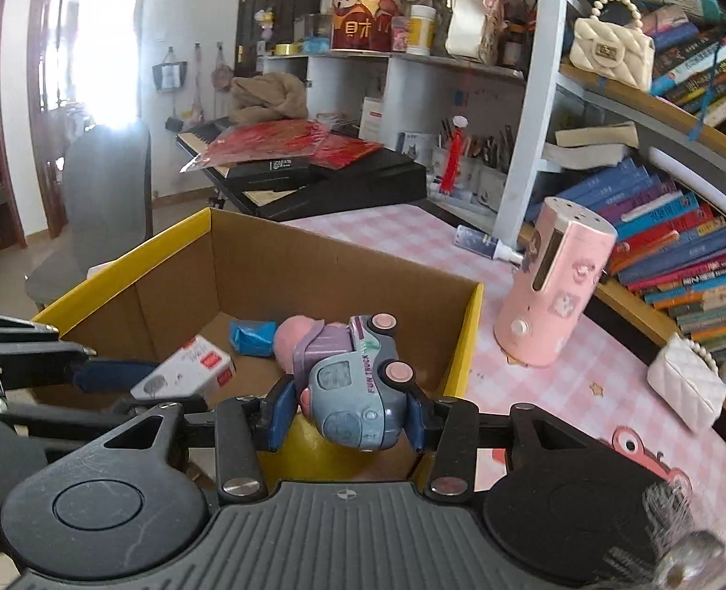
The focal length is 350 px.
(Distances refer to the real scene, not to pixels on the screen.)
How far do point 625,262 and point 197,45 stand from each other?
2.642 metres

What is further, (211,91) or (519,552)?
(211,91)

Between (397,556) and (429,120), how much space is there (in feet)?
3.114

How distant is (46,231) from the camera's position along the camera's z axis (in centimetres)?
180.0

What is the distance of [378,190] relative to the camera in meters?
0.650

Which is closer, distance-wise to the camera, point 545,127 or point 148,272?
point 148,272

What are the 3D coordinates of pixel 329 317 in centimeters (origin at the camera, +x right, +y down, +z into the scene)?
(-2.8, 1.9, 29.6)

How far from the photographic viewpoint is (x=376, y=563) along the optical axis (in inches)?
1.47

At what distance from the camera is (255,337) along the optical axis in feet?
0.969

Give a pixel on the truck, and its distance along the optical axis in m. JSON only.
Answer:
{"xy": [352, 378], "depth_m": 0.119}

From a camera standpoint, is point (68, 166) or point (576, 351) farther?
point (68, 166)

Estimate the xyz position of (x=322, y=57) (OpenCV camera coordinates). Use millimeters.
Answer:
(-119, -761, 944)

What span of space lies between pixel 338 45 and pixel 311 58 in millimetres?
201

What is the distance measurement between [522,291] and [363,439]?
27.4 cm

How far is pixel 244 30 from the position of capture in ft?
5.902

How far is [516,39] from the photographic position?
1.544 feet

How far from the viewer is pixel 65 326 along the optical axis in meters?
0.167

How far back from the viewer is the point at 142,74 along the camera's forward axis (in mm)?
1696
